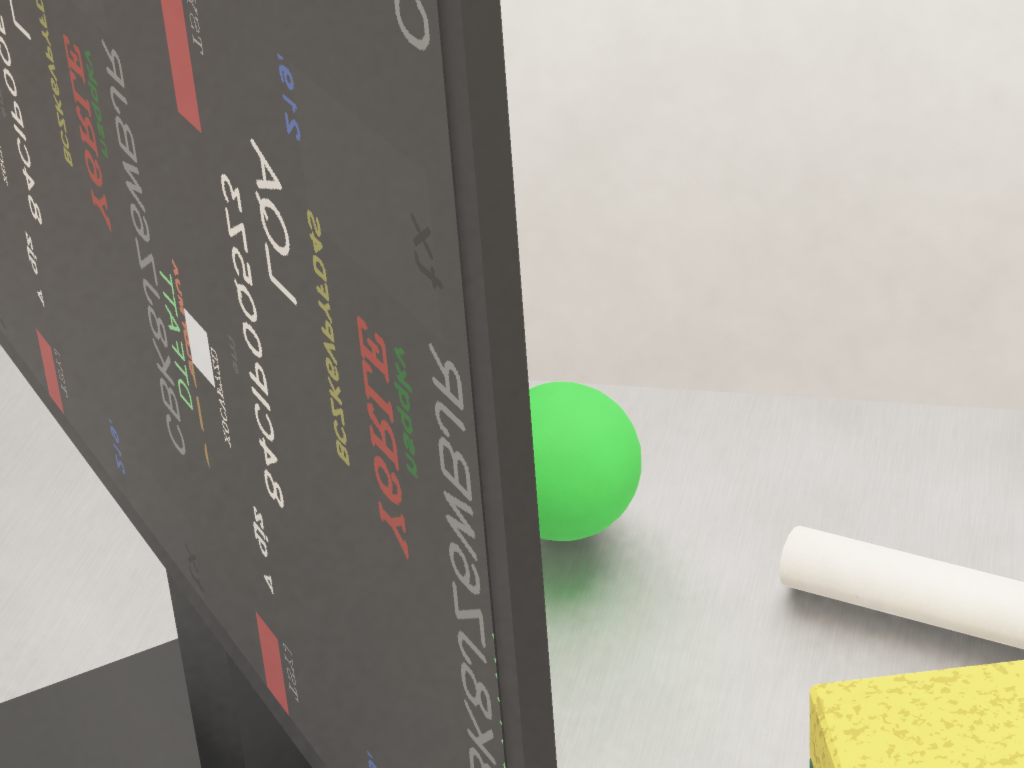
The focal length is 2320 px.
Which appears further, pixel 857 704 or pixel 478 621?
pixel 857 704

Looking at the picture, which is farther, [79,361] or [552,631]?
[552,631]

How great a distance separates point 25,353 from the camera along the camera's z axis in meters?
0.86

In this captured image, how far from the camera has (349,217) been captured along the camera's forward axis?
503mm

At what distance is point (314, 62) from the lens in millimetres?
493

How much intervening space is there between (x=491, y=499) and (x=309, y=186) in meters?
0.09

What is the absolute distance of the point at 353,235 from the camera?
0.50 metres

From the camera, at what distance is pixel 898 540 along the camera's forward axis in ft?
3.17

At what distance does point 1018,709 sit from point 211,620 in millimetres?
284

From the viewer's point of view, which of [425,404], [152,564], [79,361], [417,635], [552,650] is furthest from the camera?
[152,564]

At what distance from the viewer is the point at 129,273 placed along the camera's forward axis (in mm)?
687

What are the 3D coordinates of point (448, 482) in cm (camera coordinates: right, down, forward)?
(-1.4, 2.1, 49.8)

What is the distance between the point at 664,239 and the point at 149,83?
63.4 centimetres

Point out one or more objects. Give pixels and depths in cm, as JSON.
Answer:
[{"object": "ball", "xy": [581, 459], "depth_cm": 93.9}]

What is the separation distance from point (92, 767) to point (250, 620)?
0.676ft

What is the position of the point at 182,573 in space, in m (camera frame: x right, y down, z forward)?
(-0.106, 0.061, 0.745)

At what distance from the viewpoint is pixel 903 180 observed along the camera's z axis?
46.04 inches

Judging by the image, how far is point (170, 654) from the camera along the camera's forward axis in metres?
0.92
